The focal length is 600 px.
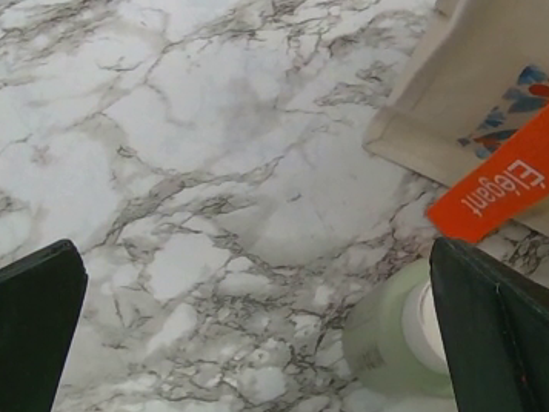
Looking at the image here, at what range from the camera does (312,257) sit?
428 mm

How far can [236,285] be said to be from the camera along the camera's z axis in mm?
421

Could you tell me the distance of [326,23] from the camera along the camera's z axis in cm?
48.4

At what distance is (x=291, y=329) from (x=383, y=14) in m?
0.265

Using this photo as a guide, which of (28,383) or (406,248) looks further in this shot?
(406,248)

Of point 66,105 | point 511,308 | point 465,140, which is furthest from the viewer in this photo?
point 66,105

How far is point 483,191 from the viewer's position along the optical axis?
14.72 inches

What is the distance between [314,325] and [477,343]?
0.993 feet

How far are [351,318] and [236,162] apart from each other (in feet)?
0.464

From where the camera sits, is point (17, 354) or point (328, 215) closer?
point (17, 354)

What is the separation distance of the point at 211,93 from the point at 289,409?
0.773 feet

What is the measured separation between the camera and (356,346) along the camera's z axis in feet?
1.189

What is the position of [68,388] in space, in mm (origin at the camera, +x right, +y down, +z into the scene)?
(-133, 118, 397)

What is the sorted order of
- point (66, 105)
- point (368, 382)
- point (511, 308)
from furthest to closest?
1. point (66, 105)
2. point (368, 382)
3. point (511, 308)

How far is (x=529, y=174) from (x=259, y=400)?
220 mm

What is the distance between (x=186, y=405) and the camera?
39.7 centimetres

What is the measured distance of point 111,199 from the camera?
1.425 feet

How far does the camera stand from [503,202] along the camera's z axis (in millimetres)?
367

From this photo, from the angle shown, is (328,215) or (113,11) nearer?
(328,215)

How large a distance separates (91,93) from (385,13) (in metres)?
0.245

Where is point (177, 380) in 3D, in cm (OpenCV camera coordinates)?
(-6.3, 11.4, 40.1)

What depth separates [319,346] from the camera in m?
0.411

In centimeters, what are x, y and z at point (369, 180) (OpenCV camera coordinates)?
(7.1, -1.9, 44.7)
